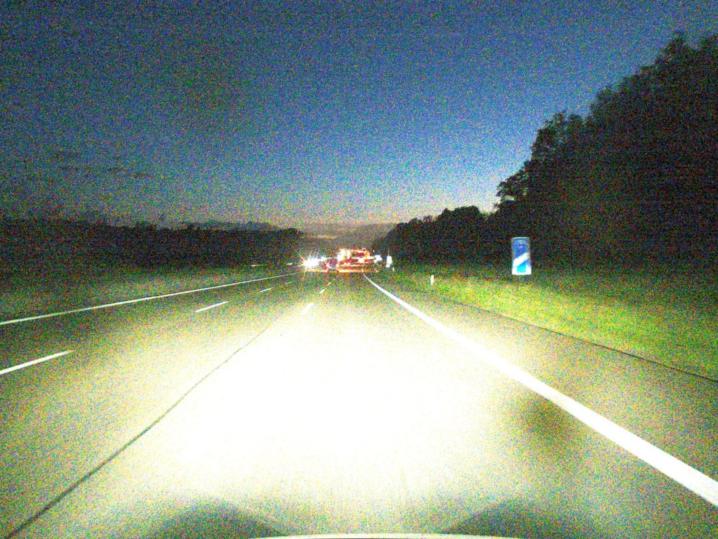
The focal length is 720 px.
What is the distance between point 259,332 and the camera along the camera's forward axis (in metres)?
16.7

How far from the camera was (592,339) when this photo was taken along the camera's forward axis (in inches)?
649

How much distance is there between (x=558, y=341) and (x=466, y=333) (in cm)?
225

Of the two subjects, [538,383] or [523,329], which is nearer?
[538,383]

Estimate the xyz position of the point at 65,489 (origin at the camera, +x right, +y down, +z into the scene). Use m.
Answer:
(-2.00, 1.43, 4.95)

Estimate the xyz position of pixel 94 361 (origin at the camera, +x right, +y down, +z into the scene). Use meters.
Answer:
(-4.15, 1.37, 11.38)

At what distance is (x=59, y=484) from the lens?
5057 mm

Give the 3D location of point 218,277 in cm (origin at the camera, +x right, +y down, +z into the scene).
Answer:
(-1072, 57, 5521)

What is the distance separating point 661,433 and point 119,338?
11.1m

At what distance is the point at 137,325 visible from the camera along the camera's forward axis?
705 inches

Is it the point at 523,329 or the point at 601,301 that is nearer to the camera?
the point at 523,329

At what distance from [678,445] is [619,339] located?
9102 mm

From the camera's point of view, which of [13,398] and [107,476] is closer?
[107,476]

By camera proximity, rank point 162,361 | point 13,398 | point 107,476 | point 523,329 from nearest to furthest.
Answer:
1. point 107,476
2. point 13,398
3. point 162,361
4. point 523,329

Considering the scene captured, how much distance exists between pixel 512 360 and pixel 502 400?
12.3 ft

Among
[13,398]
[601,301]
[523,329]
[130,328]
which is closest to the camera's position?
[13,398]

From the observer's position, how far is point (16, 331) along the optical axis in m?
16.2

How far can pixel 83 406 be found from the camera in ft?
25.5

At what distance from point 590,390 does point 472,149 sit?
878 inches

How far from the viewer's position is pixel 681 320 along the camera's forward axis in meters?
14.2

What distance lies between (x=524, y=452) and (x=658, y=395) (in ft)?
12.2

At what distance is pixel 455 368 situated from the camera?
11.2 m

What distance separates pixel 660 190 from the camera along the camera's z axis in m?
35.5
